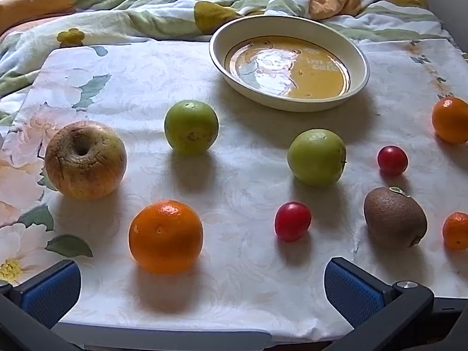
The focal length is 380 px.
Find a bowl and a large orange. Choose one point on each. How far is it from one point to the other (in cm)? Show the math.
Bowl: pixel (235, 33), depth ≈ 47.8 cm
Large orange: pixel (166, 233), depth ≈ 26.8 cm
Offset across the image ≈ 23.7 cm
Depth offset = 47.8 - 26.8 = 21.0 cm
Straight-line distance = √(offset across the image² + depth offset²) = √(23.7² + 21.0²) = 31.7 cm
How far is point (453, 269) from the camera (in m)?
0.284
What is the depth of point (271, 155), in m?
0.369
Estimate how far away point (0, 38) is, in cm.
83.8
